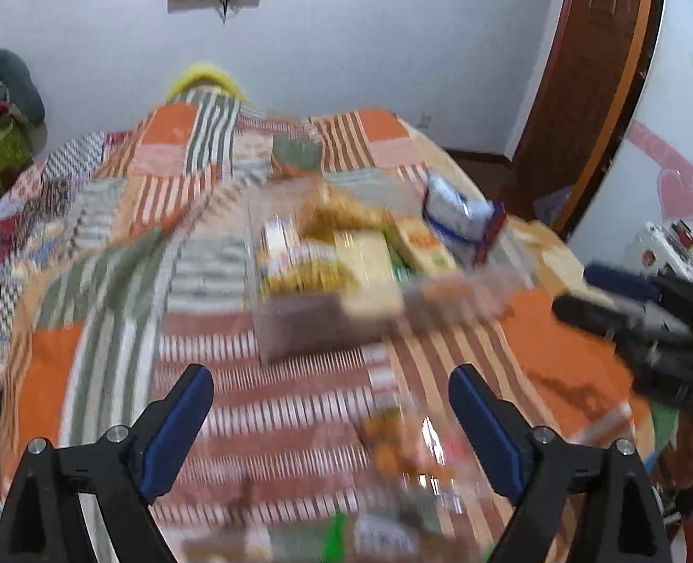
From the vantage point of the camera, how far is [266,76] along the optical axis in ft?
4.261

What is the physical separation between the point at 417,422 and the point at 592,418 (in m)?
0.192

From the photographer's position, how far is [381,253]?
27.4cm

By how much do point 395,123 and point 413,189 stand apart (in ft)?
1.570

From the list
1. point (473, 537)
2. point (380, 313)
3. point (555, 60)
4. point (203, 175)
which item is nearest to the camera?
point (473, 537)

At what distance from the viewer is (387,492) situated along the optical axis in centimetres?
18.1

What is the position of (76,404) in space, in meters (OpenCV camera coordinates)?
(-0.211, 0.099, 0.173)

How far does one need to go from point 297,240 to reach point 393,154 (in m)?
0.490

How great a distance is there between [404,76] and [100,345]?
1.854 metres

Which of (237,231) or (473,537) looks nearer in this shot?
(473,537)

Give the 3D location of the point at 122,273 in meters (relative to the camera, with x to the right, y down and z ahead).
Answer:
(-0.226, -0.008, 0.269)

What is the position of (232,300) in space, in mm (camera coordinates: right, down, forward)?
(-110, 19, 298)

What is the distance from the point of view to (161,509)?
156 millimetres

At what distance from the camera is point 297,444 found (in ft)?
0.674

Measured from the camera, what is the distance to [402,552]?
0.147m

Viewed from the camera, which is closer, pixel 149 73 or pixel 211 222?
pixel 211 222

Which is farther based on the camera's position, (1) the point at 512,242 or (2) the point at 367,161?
(2) the point at 367,161

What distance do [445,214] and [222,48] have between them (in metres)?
1.433

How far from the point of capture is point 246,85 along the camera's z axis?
129.2 centimetres

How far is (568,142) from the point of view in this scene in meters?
1.602

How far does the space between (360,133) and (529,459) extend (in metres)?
0.762

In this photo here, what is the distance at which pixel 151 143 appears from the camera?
554 millimetres

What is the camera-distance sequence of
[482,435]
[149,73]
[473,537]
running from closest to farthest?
[482,435] < [473,537] < [149,73]
